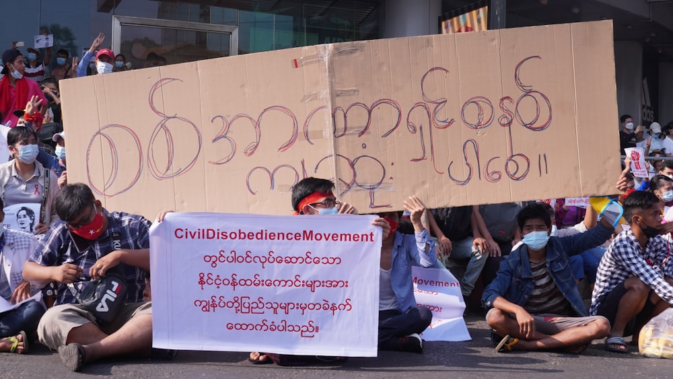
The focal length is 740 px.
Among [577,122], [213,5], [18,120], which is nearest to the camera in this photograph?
[577,122]

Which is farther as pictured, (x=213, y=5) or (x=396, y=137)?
(x=213, y=5)

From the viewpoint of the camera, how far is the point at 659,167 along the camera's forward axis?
953 cm

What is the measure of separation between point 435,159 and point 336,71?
91 cm

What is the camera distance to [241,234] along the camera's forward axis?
424 cm

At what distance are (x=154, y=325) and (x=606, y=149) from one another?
10.3 feet

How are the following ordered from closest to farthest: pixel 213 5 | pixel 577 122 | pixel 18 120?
pixel 577 122 → pixel 18 120 → pixel 213 5

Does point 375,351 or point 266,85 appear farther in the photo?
point 266,85

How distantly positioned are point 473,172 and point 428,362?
1360mm

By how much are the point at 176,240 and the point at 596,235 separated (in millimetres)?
2838

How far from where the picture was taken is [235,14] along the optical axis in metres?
10.7

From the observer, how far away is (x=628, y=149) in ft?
18.4

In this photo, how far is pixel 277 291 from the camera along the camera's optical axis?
422 centimetres

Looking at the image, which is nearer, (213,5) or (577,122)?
(577,122)

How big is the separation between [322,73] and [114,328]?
2186 millimetres

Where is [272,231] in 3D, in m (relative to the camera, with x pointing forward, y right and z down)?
(4.23, -0.37, 0.24)

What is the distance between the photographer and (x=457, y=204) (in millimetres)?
5078

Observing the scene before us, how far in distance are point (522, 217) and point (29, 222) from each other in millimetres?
3689

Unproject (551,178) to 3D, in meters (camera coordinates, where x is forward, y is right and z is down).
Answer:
(5.05, 1.46, -0.08)

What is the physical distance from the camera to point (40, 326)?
14.0ft

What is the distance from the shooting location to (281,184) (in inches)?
207

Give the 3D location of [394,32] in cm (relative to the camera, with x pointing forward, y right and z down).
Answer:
(1138, 88, -240)

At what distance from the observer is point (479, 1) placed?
33.2 ft
